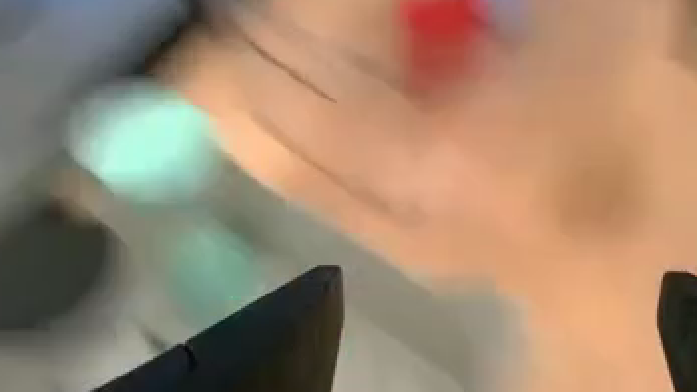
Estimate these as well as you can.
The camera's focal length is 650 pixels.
**Question:** Can you tell how far point (122, 231) is from the camera, in centimeters?
**Answer:** 31.9 cm

**Question:** Let me know the depth of point (34, 219). Measure in centimeters.
**Answer:** 28.4 cm

**Question:** Point (333, 98) is how far from the camera, in centimeters?
**Answer:** 39.4 cm

**Question:** How far is point (301, 197) from where the picture was taken, in centimeters?
**Answer:** 34.8 cm

**Question:** Tell me if point (678, 215) is beyond 19 cm from the camera. Reply YES or NO.
**Answer:** YES

**Question:** Which of point (696, 116) and point (30, 391) is at the front, depth-wise?
**Answer:** point (30, 391)

